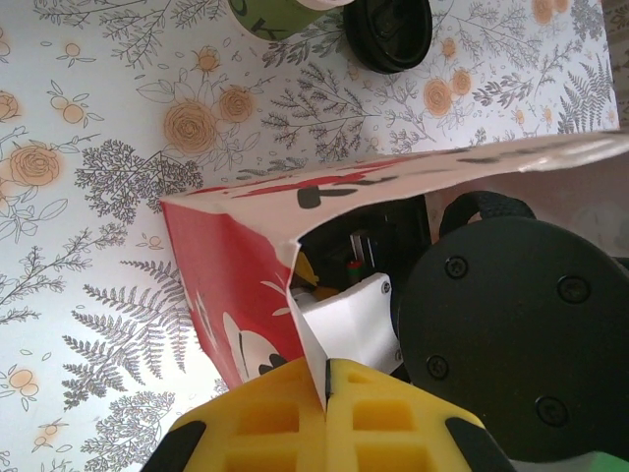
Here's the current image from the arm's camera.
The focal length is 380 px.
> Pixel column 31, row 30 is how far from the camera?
Roughly 0.247 m.
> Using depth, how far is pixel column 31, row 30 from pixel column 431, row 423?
Somewhere around 0.321 m.
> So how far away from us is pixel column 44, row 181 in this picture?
Looks like 0.256 m.
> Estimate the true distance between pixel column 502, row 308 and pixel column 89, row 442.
About 0.315 m.
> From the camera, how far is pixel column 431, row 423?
Close to 0.062 m.
